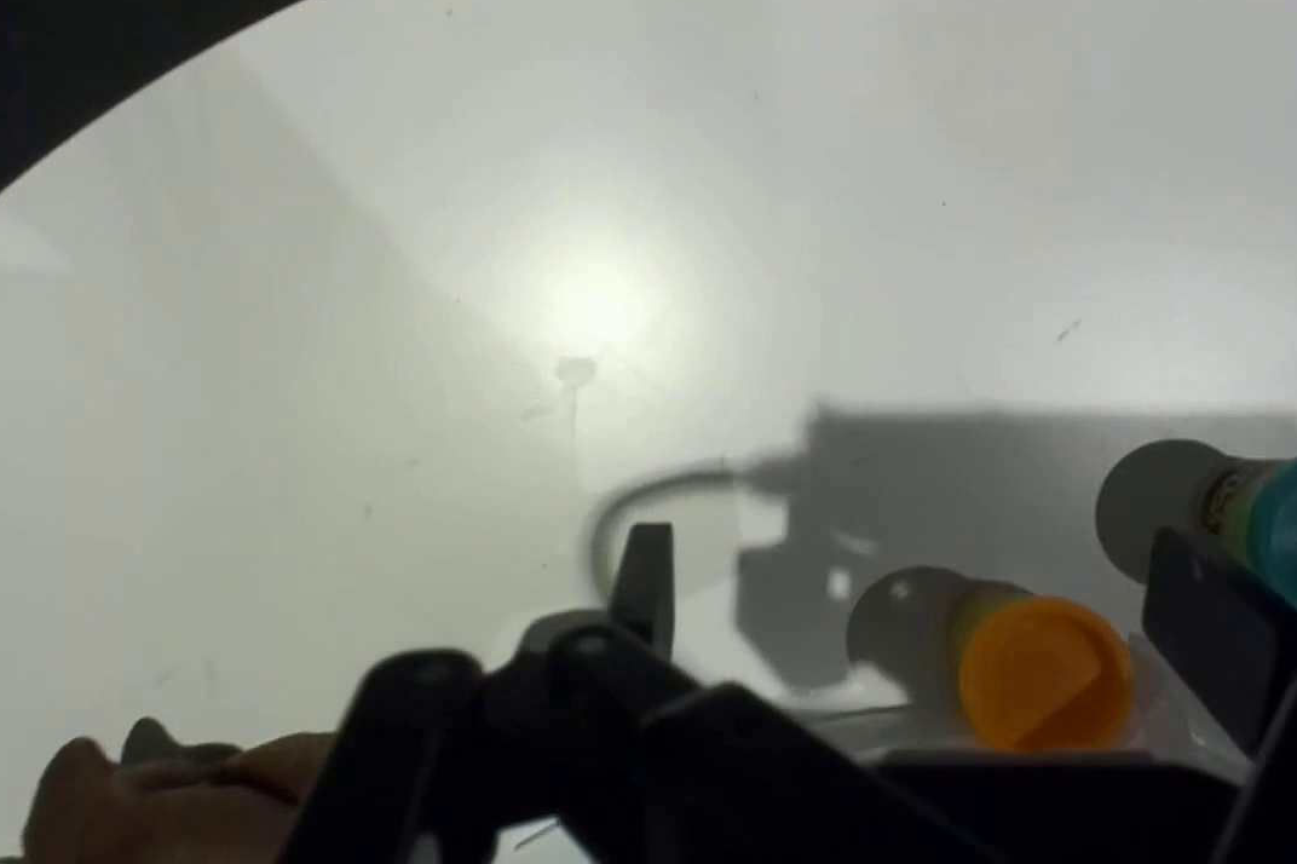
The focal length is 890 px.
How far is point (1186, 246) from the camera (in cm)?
30.9
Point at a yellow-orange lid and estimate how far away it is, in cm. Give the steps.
Location: (1047, 656)
Opposite edges: (958, 674), (1130, 674)
Apparent size = 1130 - 958 = 172 px
Physical size ≈ 4.9 cm
Distance = focal length * physical size / apparent size = 890 * 4.9 / 172 = 25.4 cm
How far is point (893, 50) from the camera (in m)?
0.310
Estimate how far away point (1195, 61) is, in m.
0.307
